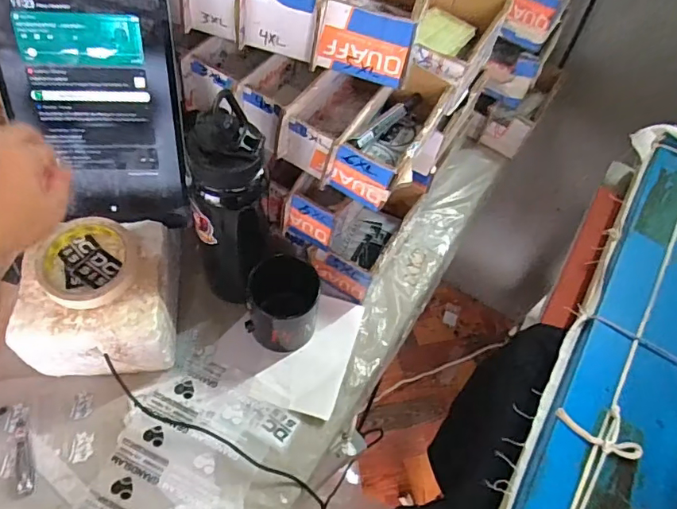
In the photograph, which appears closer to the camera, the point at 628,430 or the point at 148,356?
the point at 628,430

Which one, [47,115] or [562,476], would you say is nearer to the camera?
[562,476]

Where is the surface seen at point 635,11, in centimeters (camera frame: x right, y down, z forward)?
(46.2, -37.8, 80.5)

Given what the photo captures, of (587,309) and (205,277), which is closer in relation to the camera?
(587,309)

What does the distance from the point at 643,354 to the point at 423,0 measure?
0.384 metres

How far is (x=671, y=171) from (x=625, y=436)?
33.4 cm

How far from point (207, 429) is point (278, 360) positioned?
0.354ft

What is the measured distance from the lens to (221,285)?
63.8cm

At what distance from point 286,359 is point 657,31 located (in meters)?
0.748

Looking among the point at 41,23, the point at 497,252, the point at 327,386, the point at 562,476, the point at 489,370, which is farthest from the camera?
the point at 497,252

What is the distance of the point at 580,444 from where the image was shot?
0.420 meters

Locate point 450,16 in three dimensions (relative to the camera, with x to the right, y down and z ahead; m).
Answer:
(0.148, -0.314, 0.682)

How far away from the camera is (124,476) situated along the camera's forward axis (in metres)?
0.541

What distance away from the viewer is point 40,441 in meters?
0.544

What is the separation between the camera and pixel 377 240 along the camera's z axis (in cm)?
68.5

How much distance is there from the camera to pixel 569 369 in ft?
1.532

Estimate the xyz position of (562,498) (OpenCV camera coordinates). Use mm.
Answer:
(172, 187, 398)

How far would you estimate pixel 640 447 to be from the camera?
42.0 cm

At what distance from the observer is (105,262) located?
21.18 inches

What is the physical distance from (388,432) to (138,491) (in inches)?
33.68

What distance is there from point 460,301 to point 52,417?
115.9 centimetres

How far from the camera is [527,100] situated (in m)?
0.869

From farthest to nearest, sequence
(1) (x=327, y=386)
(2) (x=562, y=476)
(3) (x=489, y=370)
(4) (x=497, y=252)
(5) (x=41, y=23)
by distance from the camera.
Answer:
(4) (x=497, y=252)
(1) (x=327, y=386)
(3) (x=489, y=370)
(5) (x=41, y=23)
(2) (x=562, y=476)
